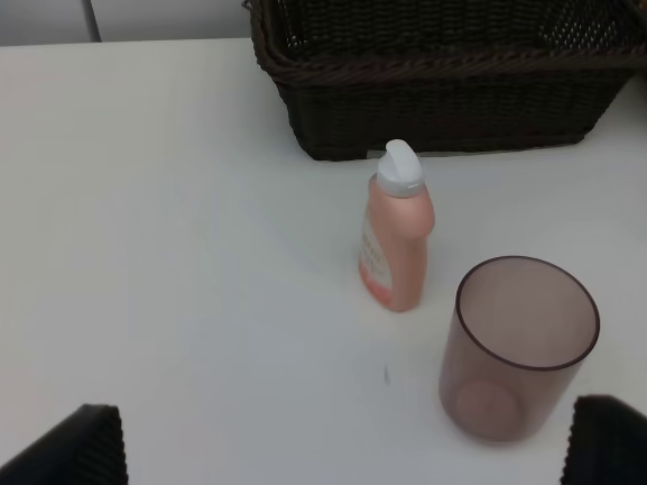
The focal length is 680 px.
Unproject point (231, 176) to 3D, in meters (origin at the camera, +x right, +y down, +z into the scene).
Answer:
(-0.074, -0.053, 0.548)

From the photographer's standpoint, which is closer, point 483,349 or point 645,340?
point 483,349

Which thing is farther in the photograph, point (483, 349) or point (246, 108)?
point (246, 108)

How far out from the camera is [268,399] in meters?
0.420

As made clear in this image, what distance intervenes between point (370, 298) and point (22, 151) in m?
0.316

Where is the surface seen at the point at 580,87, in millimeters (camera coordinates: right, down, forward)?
(188, -113, 504)

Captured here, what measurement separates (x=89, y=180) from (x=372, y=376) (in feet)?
0.916

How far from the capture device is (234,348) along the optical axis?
44.3cm

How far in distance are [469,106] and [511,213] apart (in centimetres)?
8.8

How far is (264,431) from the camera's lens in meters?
0.406

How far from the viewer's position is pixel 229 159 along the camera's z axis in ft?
1.841

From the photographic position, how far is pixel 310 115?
0.512 metres

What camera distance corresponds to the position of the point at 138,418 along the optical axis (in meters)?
0.410

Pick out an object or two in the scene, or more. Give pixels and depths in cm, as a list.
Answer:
- white cap (400, 173): 39.1 cm
- translucent pink-purple cup (518, 346): 40.5 cm

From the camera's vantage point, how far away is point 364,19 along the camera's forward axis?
25.74 inches

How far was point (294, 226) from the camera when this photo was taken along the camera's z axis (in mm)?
514

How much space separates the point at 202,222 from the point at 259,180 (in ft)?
0.203

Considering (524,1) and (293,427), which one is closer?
(293,427)
